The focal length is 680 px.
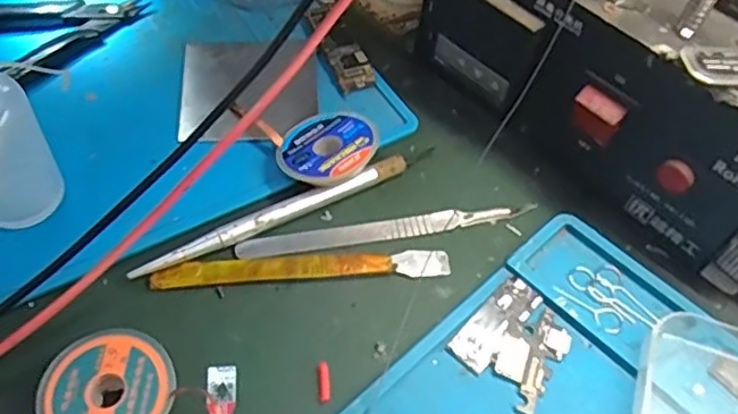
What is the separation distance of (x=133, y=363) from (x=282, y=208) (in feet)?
0.289

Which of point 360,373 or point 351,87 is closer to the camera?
point 360,373

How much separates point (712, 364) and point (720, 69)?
109mm

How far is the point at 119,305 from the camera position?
0.871ft

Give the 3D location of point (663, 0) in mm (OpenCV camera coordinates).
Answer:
(109, -77, 260)

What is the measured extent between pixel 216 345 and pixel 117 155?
0.399ft

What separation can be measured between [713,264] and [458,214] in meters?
0.100

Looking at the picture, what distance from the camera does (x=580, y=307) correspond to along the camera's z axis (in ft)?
0.910

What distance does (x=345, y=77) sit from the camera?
0.339m

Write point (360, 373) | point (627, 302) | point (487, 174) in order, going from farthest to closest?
point (487, 174) > point (627, 302) > point (360, 373)

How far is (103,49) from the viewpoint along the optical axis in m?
0.340

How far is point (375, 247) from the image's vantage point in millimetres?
289

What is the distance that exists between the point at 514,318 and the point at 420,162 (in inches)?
3.33

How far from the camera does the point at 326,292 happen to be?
0.910 ft

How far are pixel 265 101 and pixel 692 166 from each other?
156mm

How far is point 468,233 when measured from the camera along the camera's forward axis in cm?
30.0

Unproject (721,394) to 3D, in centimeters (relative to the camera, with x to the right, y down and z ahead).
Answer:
(12.6, 6.7, 26.0)

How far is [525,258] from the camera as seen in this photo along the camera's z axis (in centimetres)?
28.9

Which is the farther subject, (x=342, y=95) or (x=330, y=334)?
(x=342, y=95)

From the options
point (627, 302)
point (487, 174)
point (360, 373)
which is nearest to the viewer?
point (360, 373)

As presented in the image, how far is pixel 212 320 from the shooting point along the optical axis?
266 millimetres

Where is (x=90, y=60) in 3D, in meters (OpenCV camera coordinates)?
(-0.142, -0.074, 0.335)
